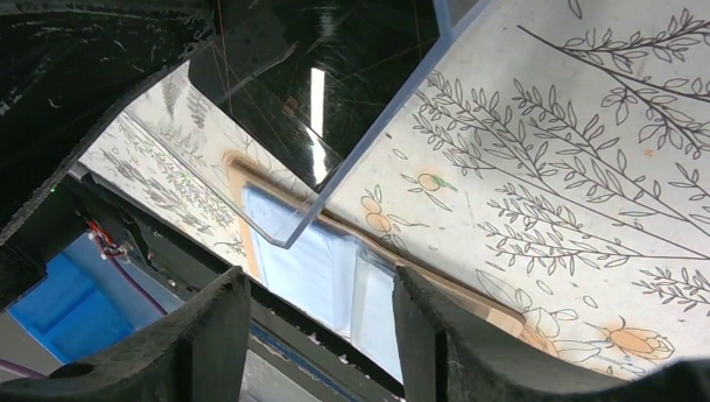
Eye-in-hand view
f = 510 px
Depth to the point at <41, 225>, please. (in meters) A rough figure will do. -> Somewhere near 0.44 m.
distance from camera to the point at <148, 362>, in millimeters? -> It's 74 mm away.
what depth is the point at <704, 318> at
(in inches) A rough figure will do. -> It's about 6 in away.
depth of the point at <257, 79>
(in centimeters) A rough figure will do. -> The point at <257, 79> sits about 12 cm away.
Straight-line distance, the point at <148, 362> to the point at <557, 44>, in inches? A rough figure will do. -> I get 5 in.
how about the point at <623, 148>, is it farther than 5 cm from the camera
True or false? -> True.
